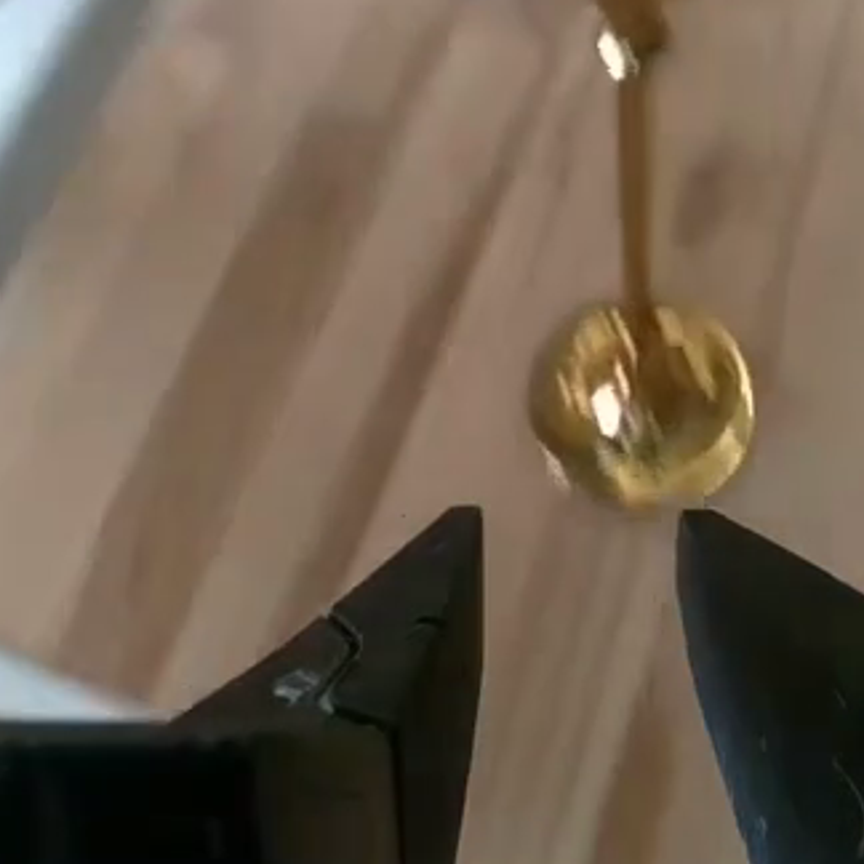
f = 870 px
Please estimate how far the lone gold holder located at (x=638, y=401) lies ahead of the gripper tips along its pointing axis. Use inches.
5.9 inches more.
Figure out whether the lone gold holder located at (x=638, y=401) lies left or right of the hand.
right
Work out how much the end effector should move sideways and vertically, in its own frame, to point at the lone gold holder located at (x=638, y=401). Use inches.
You'd move 1.3 inches right and 1.2 inches down.
